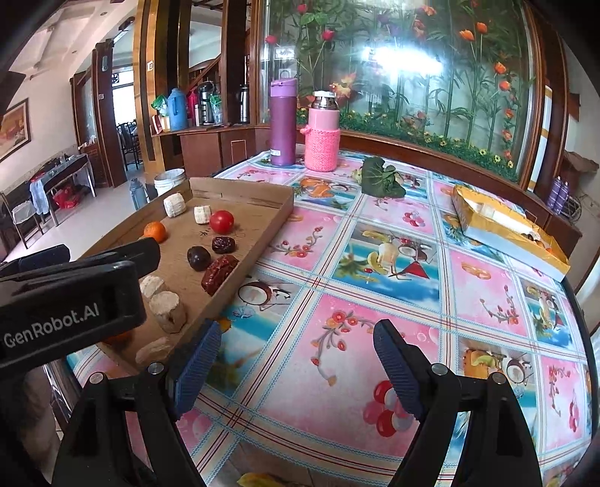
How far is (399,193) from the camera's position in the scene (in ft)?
1.37

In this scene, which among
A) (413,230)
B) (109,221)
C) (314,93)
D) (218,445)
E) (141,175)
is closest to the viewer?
(218,445)

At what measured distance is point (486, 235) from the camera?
0.29 meters

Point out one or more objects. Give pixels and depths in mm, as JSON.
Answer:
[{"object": "purple flask", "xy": [283, 123], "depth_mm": 472}, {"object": "bare patterned tabletop", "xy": [393, 262], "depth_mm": 262}]

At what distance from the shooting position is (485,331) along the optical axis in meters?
0.18

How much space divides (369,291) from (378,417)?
5.01 inches

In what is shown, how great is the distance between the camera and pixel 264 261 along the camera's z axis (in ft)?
0.84

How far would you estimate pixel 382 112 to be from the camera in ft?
3.61

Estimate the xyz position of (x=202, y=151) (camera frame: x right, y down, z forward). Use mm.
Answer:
(-687, -780, 1447)

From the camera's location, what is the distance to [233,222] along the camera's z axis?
287 millimetres

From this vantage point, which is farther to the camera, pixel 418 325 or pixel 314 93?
pixel 314 93

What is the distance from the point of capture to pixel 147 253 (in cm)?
10.2

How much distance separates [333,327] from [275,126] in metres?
0.48

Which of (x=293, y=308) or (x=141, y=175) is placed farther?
(x=141, y=175)

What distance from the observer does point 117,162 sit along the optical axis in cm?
258.2

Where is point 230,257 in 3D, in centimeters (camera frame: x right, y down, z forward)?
(-6.5, -0.1, 21.8)

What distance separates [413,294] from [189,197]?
388 mm

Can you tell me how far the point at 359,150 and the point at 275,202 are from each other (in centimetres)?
109.7
